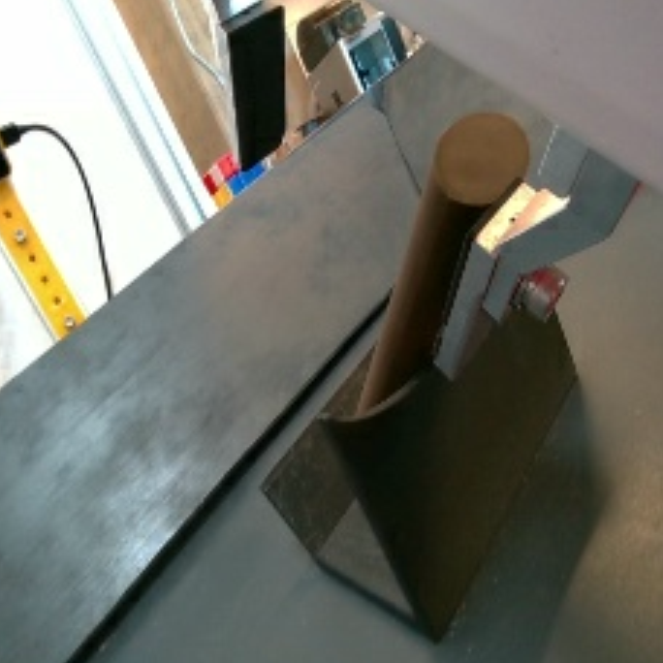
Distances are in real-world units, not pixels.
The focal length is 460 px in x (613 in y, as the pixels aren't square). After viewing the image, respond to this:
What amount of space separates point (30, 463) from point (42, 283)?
17.0cm

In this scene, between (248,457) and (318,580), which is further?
(248,457)

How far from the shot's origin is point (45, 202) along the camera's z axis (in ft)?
1.645

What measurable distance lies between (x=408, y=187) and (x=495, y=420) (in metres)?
0.382

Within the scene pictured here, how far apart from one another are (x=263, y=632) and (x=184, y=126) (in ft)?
10.970

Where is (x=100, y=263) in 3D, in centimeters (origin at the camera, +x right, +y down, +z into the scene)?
(-27.5, -6.1, 53.0)

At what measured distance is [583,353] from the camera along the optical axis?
0.738 ft

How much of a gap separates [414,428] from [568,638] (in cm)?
6.4

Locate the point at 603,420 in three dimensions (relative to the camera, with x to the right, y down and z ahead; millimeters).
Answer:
(111, 27, 188)

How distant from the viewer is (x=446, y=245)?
0.131 meters

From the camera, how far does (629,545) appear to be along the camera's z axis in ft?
0.480

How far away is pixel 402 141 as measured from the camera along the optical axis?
567mm

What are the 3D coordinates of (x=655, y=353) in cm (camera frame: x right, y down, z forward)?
(13.8, 0.7, 19.7)

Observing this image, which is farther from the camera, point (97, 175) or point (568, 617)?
point (97, 175)

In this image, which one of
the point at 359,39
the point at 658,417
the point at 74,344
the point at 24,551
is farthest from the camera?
the point at 359,39

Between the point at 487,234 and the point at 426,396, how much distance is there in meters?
0.060

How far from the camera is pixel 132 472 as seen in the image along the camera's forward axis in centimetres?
35.2

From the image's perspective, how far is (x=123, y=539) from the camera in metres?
0.327

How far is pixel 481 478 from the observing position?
0.177 meters

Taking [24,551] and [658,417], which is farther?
[24,551]

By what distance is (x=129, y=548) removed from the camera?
1.063 ft

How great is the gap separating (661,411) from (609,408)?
0.062 feet

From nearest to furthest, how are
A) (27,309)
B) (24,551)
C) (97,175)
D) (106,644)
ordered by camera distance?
(106,644)
(24,551)
(27,309)
(97,175)
